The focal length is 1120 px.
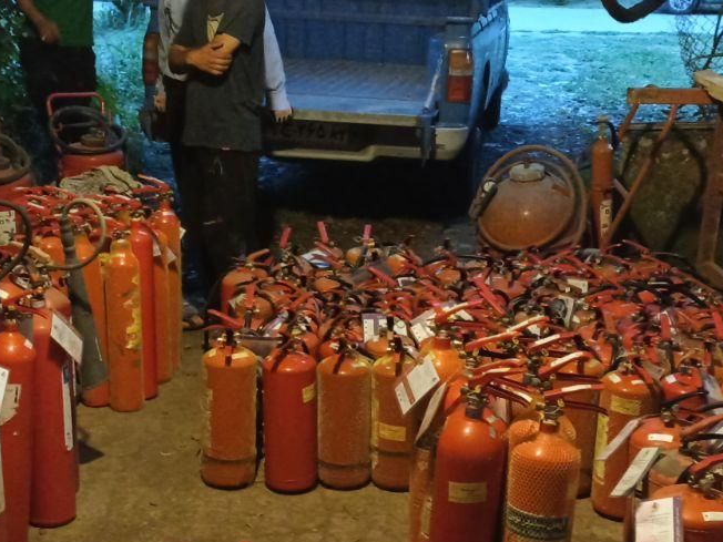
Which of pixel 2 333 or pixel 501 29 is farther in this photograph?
pixel 501 29

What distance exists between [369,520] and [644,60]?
13.6 m

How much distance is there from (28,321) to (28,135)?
534 cm

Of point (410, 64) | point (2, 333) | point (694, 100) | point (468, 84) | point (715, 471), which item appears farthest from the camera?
point (410, 64)

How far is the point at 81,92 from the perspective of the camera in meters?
7.32

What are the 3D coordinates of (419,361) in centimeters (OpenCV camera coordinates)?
(19, 29, 360)

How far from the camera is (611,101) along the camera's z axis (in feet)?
43.4

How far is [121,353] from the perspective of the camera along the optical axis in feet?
16.6

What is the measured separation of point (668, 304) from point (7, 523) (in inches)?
111

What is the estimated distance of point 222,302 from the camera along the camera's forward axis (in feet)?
18.0

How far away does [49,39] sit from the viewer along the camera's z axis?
7650 millimetres

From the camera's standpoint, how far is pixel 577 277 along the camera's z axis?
5.03 m

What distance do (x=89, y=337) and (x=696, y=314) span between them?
245cm

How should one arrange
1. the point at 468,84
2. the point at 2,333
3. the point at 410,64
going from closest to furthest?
the point at 2,333 < the point at 468,84 < the point at 410,64

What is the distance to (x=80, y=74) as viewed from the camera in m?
7.94

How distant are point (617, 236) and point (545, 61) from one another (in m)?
9.82

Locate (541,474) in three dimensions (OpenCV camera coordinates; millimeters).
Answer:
(457, 520, 2843)

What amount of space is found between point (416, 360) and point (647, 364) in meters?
0.87

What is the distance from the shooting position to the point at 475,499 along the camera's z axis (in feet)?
9.69

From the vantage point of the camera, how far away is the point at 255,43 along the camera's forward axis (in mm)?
5523

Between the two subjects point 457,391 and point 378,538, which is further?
point 378,538

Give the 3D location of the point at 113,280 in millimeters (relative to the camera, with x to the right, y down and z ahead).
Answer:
(-1112, 45, 4949)

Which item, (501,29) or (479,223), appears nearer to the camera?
(479,223)
